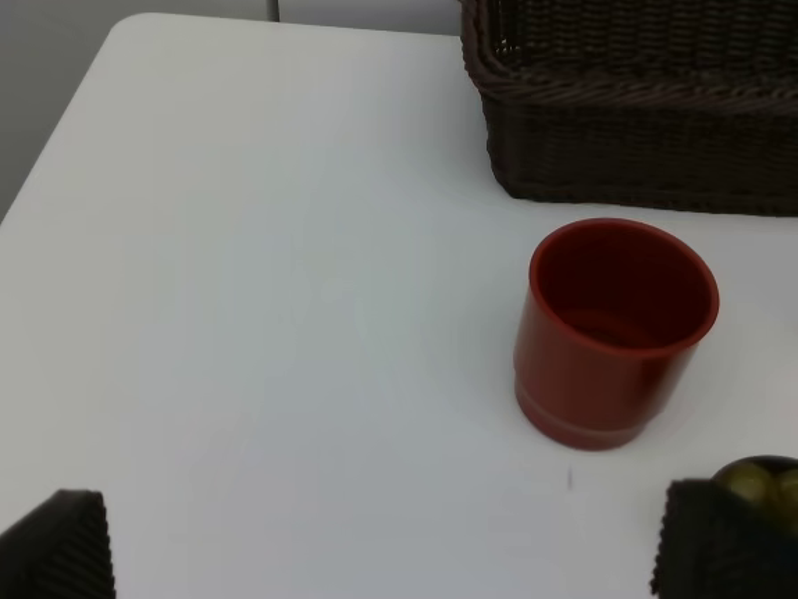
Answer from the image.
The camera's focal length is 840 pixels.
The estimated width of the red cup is 7.4 centimetres.
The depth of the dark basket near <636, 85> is 43.4 centimetres.
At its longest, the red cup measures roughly 10.9 centimetres.
